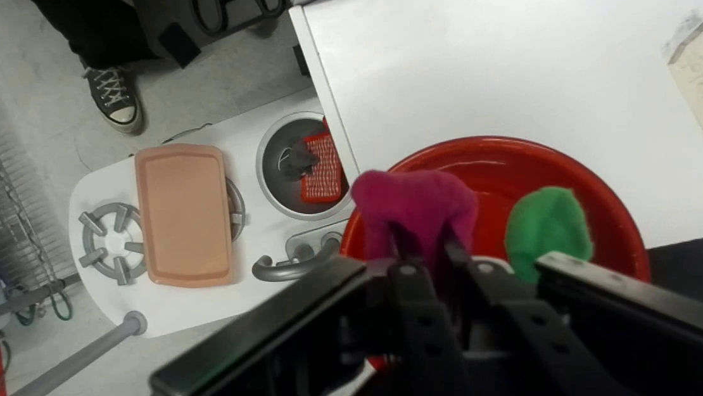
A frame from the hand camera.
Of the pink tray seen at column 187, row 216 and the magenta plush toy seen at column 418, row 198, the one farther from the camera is the pink tray.
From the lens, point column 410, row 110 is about 30.1 cm away.
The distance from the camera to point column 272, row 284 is 74.3 cm.
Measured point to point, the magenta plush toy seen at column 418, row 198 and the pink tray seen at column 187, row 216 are 62.3 cm apart.
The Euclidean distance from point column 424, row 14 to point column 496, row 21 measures 4.4 cm.
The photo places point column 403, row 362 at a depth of 8.7 cm.
